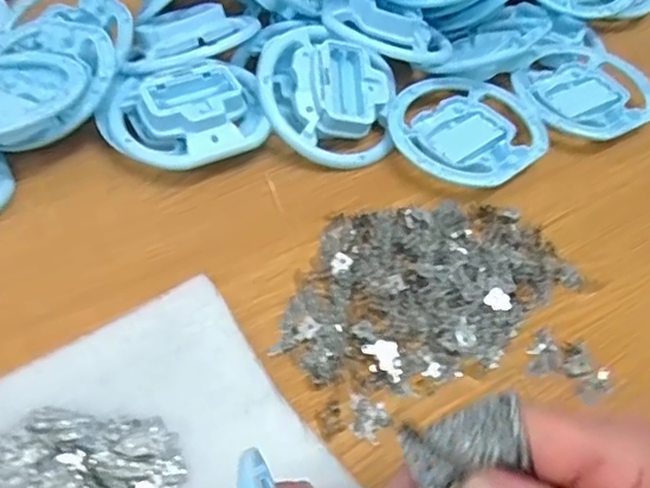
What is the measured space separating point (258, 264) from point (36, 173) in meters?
0.158

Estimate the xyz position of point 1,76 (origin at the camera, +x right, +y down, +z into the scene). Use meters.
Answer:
(-0.210, -0.109, 0.431)

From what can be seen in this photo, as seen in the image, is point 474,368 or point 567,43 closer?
point 474,368

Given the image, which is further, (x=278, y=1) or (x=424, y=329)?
(x=278, y=1)

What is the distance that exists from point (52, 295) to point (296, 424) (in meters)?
0.164

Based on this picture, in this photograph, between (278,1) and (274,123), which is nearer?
(274,123)

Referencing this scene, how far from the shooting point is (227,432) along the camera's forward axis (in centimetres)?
31.3

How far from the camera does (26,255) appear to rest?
387 millimetres

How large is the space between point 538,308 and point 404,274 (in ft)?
0.258

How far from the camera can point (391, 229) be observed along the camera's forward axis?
1.339 ft

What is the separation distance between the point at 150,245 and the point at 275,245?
0.076 metres

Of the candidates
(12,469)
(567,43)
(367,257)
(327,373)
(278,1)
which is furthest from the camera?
(567,43)

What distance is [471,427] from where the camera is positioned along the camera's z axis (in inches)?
7.97

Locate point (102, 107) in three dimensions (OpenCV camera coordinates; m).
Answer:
(-0.144, -0.088, 0.429)

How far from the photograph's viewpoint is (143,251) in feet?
1.320

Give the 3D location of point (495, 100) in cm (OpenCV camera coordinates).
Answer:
(12.3, -10.4, 48.0)

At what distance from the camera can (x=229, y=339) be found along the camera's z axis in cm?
34.2

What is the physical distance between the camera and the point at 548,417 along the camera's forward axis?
0.201 meters

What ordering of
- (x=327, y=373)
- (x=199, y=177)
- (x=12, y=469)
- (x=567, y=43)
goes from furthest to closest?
(x=567, y=43)
(x=199, y=177)
(x=327, y=373)
(x=12, y=469)

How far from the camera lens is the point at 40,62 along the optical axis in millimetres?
440

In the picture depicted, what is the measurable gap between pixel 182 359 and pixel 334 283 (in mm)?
95

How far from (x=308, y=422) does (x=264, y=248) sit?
0.118 meters

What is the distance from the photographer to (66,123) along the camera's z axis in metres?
0.417
